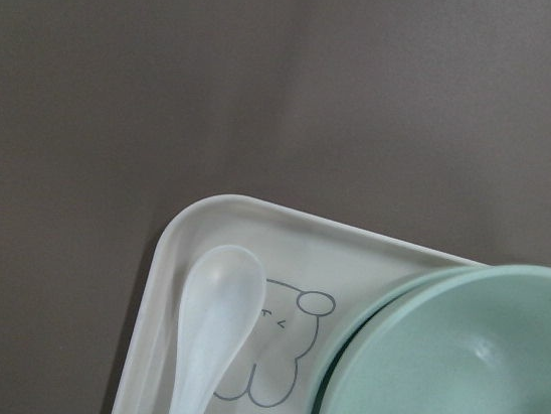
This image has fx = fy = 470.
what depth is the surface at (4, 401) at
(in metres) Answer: About 0.219 m
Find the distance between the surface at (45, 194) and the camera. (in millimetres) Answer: About 215 mm
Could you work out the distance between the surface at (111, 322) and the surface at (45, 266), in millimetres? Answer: About 39 mm
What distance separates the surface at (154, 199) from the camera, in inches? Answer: About 8.6 in
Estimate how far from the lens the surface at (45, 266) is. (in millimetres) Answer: About 217 mm
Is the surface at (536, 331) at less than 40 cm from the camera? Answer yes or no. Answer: Yes
